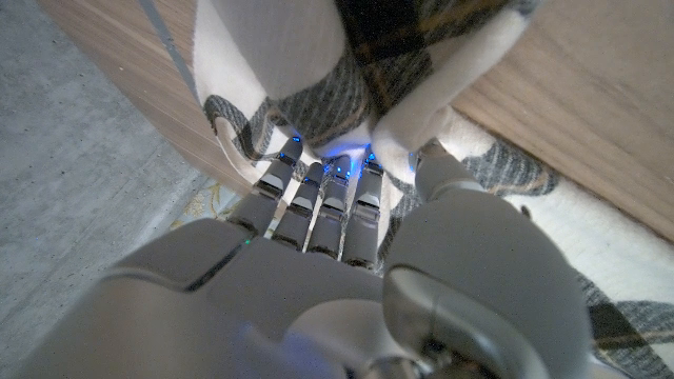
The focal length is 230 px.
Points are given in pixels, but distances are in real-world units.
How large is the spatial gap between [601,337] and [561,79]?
22.6 cm

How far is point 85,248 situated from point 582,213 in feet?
2.51

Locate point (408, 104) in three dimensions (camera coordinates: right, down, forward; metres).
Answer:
(0.031, -0.040, 0.110)

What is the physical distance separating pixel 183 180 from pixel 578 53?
2.632ft

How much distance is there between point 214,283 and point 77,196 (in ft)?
1.89

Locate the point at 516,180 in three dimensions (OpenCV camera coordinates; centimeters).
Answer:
(9.9, -0.9, 13.2)

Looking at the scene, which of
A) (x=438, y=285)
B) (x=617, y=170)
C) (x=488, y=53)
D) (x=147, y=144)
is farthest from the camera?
(x=147, y=144)

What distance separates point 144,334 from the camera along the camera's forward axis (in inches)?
1.93

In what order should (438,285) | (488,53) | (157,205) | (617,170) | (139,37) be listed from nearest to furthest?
(438,285)
(488,53)
(617,170)
(139,37)
(157,205)

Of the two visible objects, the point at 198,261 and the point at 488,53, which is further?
the point at 488,53

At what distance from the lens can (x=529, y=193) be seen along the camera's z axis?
135mm

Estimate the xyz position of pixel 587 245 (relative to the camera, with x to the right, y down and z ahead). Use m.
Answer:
(0.156, 0.028, 0.149)

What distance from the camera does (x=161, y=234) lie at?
25.87 inches

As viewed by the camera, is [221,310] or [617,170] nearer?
[221,310]

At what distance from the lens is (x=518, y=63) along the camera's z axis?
94 mm

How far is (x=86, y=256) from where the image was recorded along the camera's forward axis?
1.647 ft

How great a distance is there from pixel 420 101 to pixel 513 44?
0.04m

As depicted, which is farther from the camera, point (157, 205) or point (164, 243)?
point (157, 205)

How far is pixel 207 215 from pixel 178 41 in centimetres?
59.1

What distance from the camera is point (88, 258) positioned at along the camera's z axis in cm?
50.9

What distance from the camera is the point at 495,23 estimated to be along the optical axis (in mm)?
81

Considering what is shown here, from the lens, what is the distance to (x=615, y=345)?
0.637 ft

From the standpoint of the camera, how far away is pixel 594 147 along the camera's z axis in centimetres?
10.6
